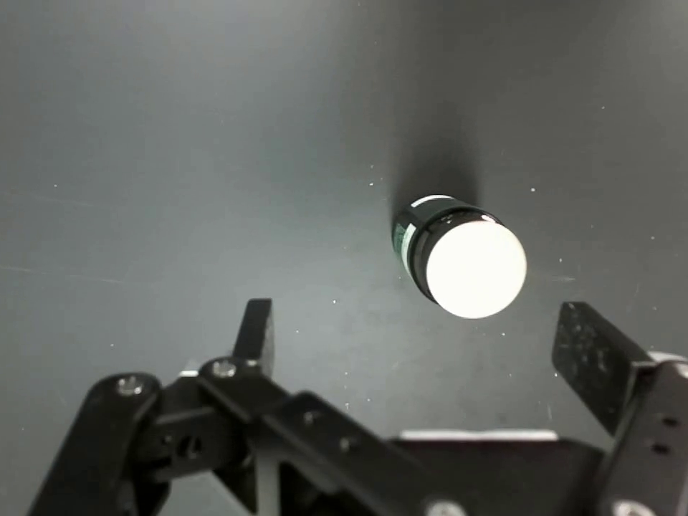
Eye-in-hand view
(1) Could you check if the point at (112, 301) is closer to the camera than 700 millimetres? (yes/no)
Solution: Yes.
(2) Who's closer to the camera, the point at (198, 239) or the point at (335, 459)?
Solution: the point at (335, 459)
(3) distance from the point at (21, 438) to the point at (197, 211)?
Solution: 247 millimetres or so.
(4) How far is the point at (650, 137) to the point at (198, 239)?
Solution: I'd say 345 millimetres.
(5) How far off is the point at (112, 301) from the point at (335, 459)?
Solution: About 373 millimetres.
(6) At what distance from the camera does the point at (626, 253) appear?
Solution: That's 418 millimetres.
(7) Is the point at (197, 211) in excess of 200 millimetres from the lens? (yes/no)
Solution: Yes.
